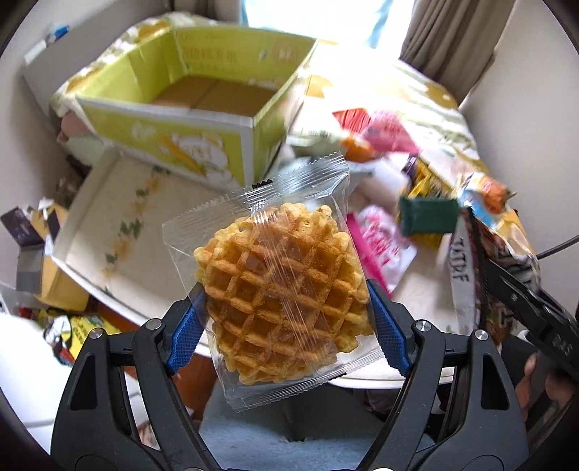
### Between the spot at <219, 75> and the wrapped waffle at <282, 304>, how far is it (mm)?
About 449 millimeters

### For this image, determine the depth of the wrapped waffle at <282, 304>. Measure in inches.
About 3.6 inches

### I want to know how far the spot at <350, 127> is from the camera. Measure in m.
About 0.316 meters

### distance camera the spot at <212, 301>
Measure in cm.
About 9.4 centimeters

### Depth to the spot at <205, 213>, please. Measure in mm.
About 115 millimeters

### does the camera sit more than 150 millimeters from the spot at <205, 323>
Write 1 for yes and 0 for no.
0

